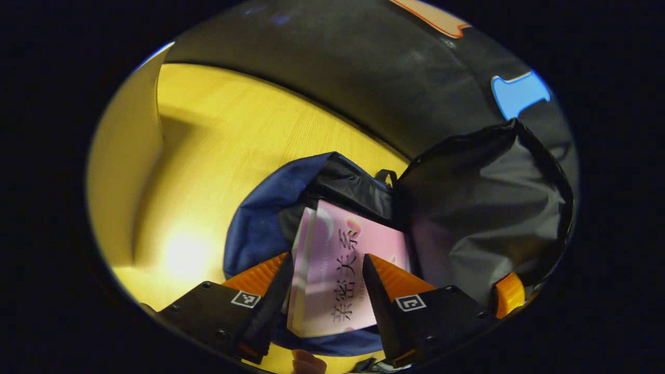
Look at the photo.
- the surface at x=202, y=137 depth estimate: 0.181m
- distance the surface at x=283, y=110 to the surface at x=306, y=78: 0.080m
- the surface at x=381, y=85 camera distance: 0.218m
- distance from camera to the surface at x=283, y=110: 0.262m
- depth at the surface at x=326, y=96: 0.270m
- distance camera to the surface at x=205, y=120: 0.185m
